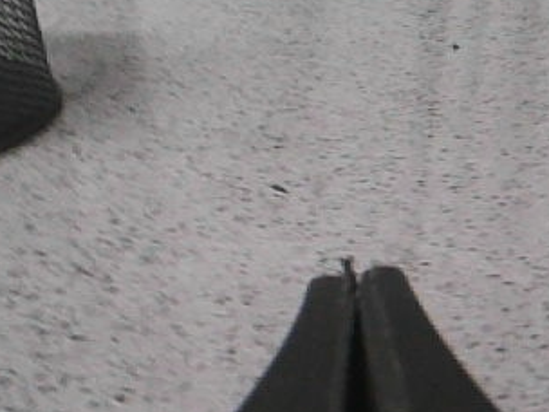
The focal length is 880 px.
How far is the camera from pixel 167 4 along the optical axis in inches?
16.49

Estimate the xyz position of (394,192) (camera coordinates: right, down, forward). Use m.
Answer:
(0.037, -0.004, 0.274)

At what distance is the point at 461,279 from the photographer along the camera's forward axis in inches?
9.35

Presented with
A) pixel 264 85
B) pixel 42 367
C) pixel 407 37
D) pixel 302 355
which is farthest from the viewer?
pixel 407 37

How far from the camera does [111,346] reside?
0.231 metres

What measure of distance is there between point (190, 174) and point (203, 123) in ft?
0.107

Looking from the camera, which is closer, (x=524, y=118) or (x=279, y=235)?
(x=279, y=235)

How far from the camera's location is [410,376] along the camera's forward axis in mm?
87

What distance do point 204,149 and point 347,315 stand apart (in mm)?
209

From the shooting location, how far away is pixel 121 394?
0.217 metres

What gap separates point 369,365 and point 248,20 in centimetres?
32.1

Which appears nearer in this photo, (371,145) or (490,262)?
(490,262)

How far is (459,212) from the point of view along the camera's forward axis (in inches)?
10.30

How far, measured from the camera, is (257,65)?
355 millimetres

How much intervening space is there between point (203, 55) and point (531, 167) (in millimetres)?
153

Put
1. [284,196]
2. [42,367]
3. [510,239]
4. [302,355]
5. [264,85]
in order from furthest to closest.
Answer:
[264,85], [284,196], [510,239], [42,367], [302,355]

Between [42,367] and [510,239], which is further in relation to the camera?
[510,239]

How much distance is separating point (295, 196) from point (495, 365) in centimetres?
8.9

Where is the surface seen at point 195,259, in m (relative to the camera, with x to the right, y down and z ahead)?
(-0.022, 0.015, 0.256)

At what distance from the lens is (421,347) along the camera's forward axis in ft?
0.302

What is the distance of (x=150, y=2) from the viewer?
42.2 centimetres

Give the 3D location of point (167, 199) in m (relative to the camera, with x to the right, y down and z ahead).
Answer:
(-0.033, -0.002, 0.282)
